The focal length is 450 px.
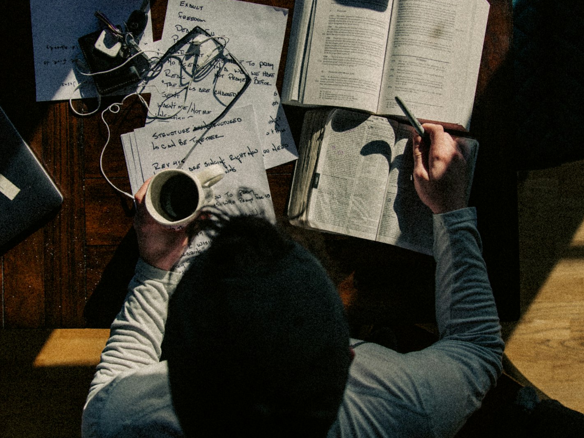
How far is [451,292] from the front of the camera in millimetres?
836

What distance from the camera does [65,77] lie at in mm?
923

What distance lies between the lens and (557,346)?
158cm

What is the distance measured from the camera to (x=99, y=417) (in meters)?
0.77

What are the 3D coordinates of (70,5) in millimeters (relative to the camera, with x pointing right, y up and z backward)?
(-456, 441, -915)

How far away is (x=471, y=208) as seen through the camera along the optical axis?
84 cm

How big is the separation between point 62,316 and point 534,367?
150 centimetres

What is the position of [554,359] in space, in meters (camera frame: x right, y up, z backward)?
(0.91, -0.49, -1.58)

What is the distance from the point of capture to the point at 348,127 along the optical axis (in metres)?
0.88

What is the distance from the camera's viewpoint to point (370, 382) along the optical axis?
2.58 feet

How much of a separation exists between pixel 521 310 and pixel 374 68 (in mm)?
1151

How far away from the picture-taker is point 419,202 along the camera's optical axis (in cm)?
88

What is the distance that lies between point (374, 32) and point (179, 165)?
469 mm

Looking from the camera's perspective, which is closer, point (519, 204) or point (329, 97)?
point (329, 97)

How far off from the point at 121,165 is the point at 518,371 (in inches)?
53.9

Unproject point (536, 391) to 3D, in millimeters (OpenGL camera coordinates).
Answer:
(664, -466, -1235)

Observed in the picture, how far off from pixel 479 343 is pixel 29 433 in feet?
5.23

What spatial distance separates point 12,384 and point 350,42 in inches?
65.2

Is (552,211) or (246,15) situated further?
(552,211)

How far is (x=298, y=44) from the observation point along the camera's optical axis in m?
0.89
